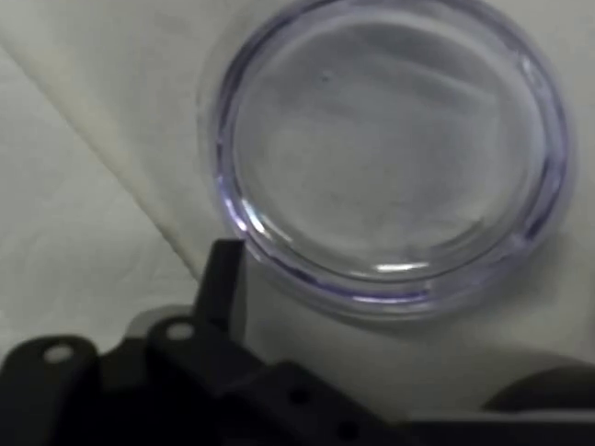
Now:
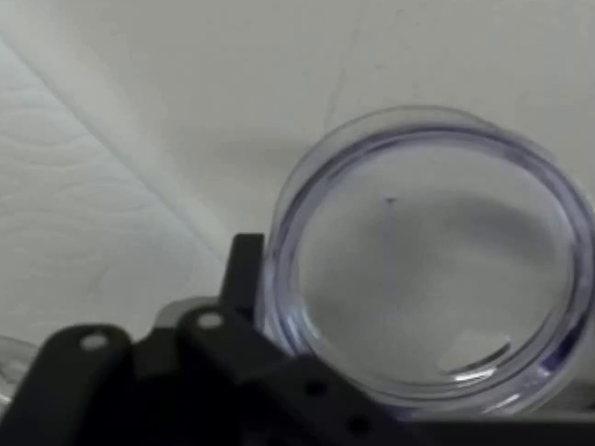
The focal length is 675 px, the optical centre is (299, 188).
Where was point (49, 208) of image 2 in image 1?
out of view
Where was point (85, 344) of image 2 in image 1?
on the gripper
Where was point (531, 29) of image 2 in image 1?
out of view
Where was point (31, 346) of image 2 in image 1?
out of view
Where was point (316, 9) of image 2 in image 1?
out of view
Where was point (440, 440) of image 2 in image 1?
on the gripper
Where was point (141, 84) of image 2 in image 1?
out of view
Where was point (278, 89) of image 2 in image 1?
out of view
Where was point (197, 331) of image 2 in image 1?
on the gripper
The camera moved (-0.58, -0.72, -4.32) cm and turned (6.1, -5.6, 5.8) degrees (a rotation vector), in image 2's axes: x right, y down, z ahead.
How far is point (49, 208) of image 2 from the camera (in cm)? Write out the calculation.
Same point in image 1: out of view, so can't triangulate
Depth ≈ 20.1 cm
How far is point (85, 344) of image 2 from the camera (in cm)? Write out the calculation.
Same point in image 1: it moves with the camera, so can't triangulate
Depth ≈ 10.8 cm
